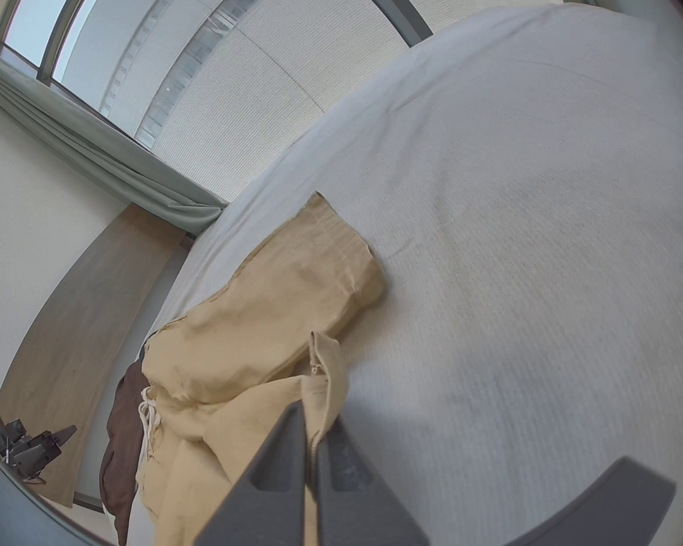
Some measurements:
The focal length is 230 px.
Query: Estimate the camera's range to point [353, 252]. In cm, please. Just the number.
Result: 17.9
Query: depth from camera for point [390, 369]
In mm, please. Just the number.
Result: 122
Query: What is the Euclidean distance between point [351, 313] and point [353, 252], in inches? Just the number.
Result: 2.1
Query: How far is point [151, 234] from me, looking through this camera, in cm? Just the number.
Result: 99.9
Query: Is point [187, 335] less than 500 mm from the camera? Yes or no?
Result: Yes.
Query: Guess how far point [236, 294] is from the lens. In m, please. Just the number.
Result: 0.289
